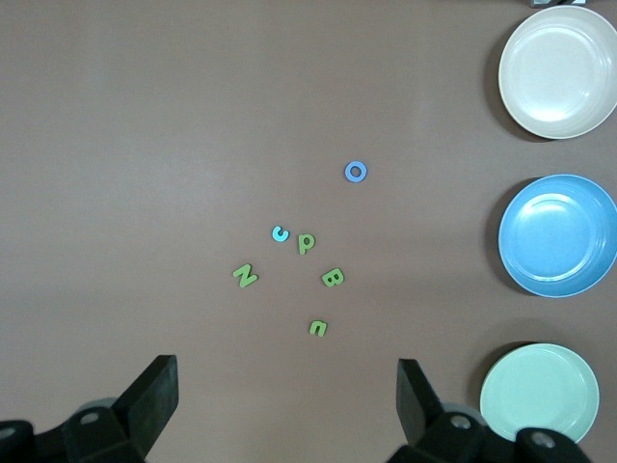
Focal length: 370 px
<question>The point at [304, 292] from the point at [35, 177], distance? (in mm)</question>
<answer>475 millimetres</answer>
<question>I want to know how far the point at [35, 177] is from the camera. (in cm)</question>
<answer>59.9 centimetres</answer>
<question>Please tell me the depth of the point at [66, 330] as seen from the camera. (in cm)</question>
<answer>62.1 centimetres</answer>
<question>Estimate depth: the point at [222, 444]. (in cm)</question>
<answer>64.1 centimetres</answer>
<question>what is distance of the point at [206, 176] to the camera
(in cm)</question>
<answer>60.2 centimetres</answer>
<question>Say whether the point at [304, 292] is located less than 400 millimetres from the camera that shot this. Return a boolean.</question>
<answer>False</answer>
